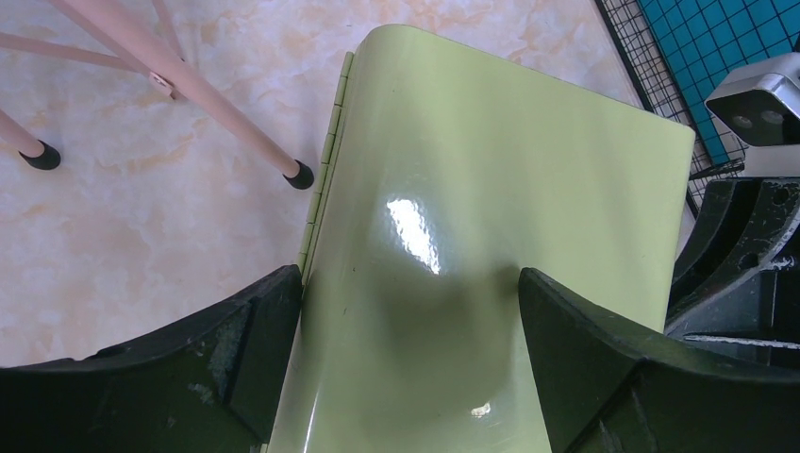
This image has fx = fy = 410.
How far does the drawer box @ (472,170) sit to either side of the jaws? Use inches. right: 0.9
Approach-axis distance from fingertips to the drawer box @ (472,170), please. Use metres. 0.027
